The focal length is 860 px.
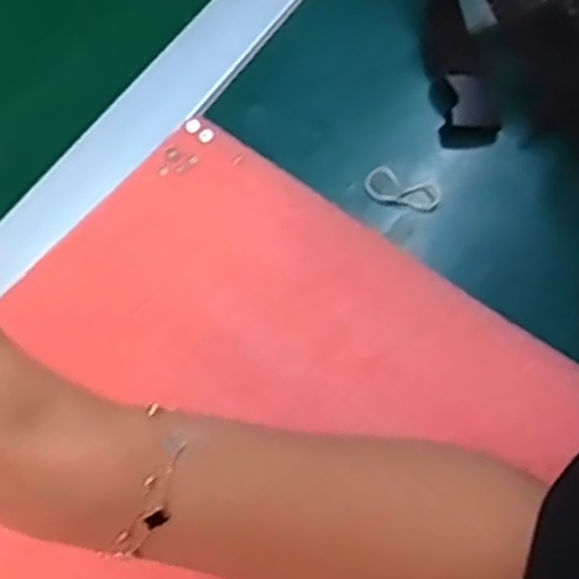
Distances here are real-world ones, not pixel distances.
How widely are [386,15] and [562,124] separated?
12.0cm

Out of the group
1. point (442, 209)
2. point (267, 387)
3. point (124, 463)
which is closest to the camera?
point (124, 463)

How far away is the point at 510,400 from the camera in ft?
1.25

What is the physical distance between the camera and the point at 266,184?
1.367 ft

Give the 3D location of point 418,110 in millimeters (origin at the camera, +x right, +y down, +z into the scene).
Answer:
(71, -98, 465)

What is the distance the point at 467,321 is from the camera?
39.3cm

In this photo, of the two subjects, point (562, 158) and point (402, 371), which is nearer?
point (402, 371)

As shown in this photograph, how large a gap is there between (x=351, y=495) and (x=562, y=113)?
255mm

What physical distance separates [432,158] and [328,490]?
0.747ft

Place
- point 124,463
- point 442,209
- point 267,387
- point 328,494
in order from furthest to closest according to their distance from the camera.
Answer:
point 442,209, point 267,387, point 328,494, point 124,463

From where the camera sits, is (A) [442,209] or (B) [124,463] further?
(A) [442,209]

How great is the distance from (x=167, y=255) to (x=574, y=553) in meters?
0.22

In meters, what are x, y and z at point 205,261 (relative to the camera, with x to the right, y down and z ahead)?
(-0.039, -0.013, 0.404)

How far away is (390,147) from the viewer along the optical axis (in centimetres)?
44.6

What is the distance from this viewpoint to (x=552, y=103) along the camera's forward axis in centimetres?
44.3

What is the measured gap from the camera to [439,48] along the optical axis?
48.4 cm

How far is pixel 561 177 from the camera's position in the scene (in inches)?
17.14

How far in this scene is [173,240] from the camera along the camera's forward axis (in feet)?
1.34

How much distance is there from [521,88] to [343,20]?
10.6 cm

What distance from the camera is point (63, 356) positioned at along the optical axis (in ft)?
1.27

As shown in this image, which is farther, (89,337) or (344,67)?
(344,67)

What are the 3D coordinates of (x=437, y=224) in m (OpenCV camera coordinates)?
(0.074, -0.033, 0.429)

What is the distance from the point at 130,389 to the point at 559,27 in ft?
0.90
